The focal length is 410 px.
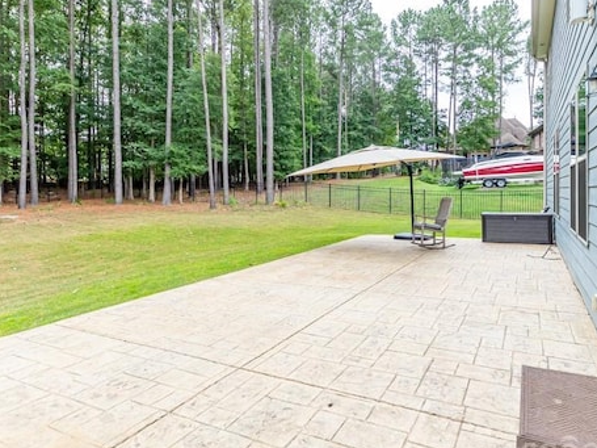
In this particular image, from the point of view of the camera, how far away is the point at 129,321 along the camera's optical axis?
3.80m

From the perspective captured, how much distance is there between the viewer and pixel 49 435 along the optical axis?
2.09m

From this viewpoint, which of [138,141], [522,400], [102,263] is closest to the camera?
[522,400]

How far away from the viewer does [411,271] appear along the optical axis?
5398mm

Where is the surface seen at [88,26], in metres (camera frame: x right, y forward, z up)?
(-10.61, 21.30, 10.06)

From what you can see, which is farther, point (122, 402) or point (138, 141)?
point (138, 141)

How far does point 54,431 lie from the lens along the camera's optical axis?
2117mm

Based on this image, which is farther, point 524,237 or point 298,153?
point 298,153

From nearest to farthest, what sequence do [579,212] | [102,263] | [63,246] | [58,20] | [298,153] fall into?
[579,212] < [102,263] < [63,246] < [58,20] < [298,153]

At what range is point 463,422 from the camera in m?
1.98

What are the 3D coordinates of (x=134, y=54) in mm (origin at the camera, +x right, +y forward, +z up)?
(-7992, 20430, 8356)

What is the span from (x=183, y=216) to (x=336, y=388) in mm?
12676

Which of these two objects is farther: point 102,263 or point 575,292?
point 102,263

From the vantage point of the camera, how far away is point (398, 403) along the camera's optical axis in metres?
2.19

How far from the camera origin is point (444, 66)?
30.1 meters

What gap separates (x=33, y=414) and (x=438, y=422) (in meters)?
2.08

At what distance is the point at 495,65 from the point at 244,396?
109 feet

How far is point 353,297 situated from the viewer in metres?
4.27

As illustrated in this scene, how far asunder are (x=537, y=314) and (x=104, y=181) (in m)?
26.6

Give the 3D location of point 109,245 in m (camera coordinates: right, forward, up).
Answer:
(-3.84, 8.74, -0.41)

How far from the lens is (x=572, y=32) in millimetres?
4515

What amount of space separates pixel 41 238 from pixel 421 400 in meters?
9.81

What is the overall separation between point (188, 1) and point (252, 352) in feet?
64.9
